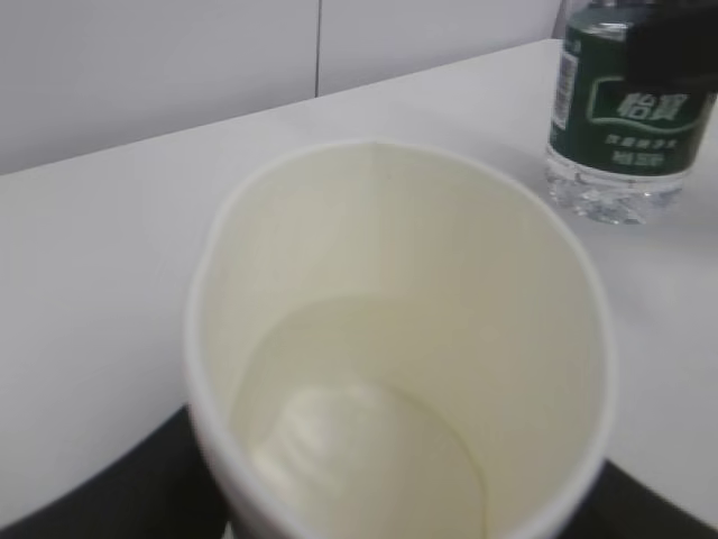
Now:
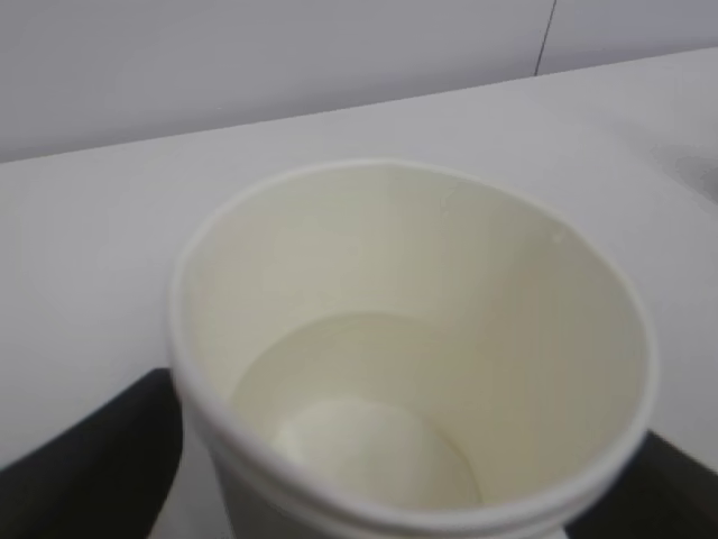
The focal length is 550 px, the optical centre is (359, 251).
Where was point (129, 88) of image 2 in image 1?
out of view
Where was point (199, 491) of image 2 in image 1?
out of view
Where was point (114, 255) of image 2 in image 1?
out of view
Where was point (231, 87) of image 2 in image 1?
out of view
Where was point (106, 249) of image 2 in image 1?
out of view
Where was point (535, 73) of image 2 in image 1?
[316, 94]
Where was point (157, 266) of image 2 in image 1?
out of view
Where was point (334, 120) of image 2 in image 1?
[73, 169]
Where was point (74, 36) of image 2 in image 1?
out of view
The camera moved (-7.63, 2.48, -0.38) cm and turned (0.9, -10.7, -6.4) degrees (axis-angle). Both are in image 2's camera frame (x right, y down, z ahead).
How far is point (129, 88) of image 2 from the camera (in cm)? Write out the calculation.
In image 1: out of view, so can't triangulate
Depth by eye ≈ 28.4 cm
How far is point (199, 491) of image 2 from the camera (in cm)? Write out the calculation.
In image 1: out of view, so can't triangulate
Depth by eye ≈ 14.2 cm
